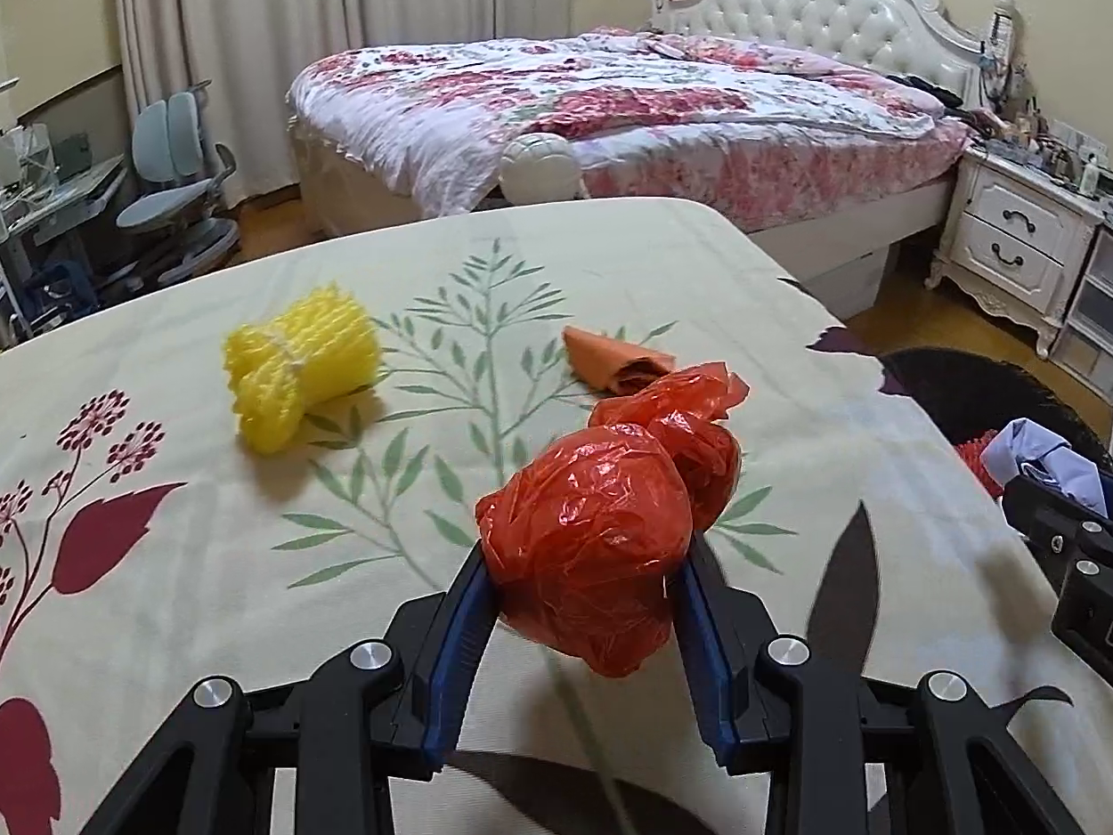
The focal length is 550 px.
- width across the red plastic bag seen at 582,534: 38 millimetres
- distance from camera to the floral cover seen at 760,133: 809 millimetres
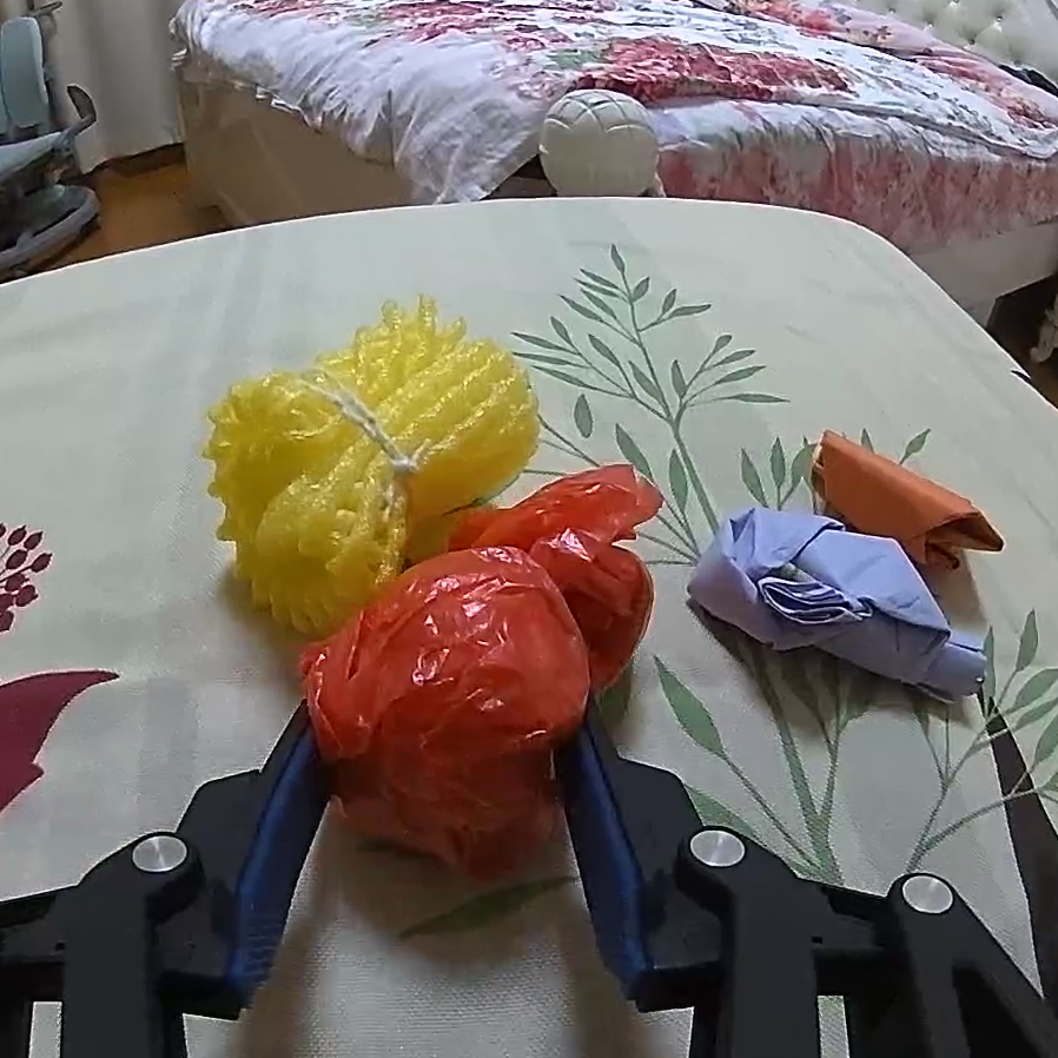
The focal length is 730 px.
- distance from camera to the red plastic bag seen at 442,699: 94 millimetres
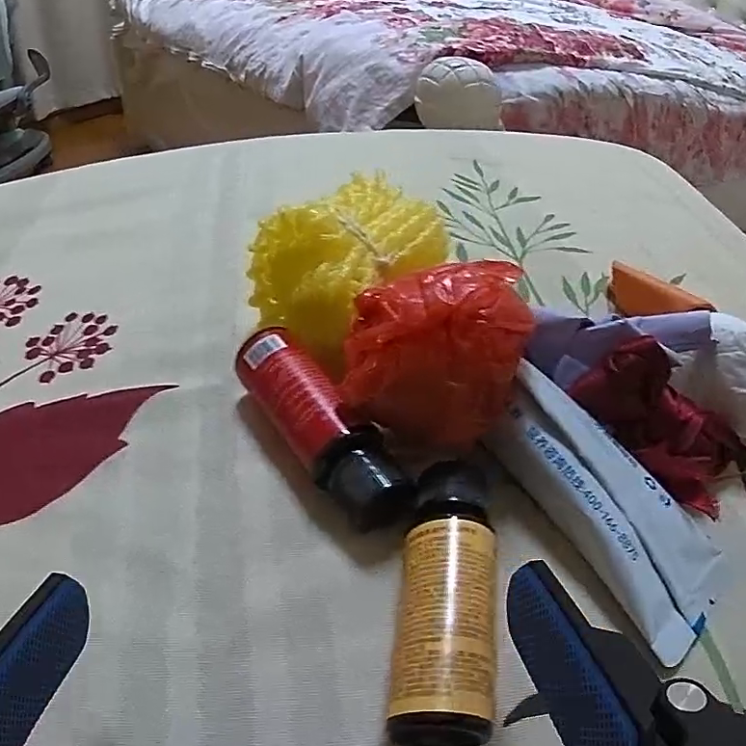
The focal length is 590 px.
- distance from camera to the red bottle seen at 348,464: 154 millimetres
